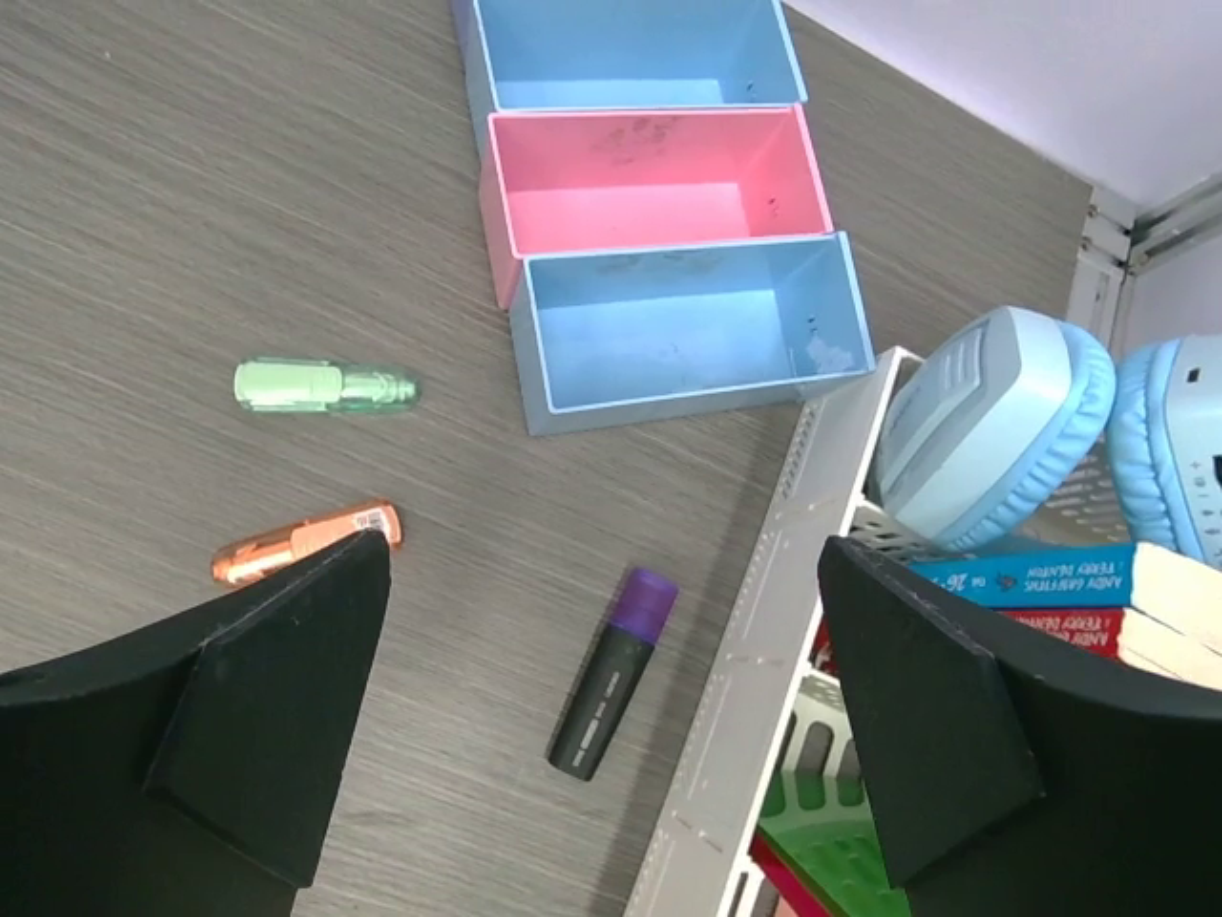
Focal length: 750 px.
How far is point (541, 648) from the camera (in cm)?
37.8
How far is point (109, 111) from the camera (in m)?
0.38
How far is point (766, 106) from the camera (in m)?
0.39
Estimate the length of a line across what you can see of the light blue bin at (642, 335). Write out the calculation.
Actual size ~ 17.7 cm
Edges: (514, 349), (862, 303)
Apparent size = sqrt((862 - 514)**2 + (349 - 303)**2) = 351 px
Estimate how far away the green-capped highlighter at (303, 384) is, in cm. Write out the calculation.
Actual size ~ 8.6 cm
Edges: (233, 384), (417, 384)
Apparent size = 417 - 233 = 184 px
Distance from the camera = focal length * actual size / apparent size = 750 * 8.6 / 184 = 35.1 cm
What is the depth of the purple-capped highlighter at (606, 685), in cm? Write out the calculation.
Actual size ~ 10.5 cm
Edges: (565, 772), (659, 575)
Apparent size = sqrt((659 - 565)**2 + (772 - 575)**2) = 218 px
Distance from the camera = focal length * actual size / apparent size = 750 * 10.5 / 218 = 36.1 cm
